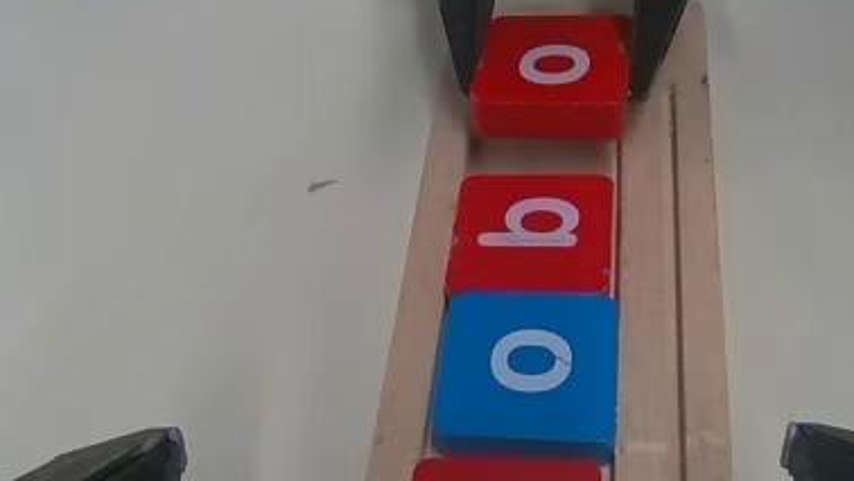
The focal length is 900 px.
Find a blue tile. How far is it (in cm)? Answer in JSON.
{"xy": [529, 360], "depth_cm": 14.2}
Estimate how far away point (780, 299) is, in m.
0.154
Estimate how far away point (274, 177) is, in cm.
19.3
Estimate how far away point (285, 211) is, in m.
0.186
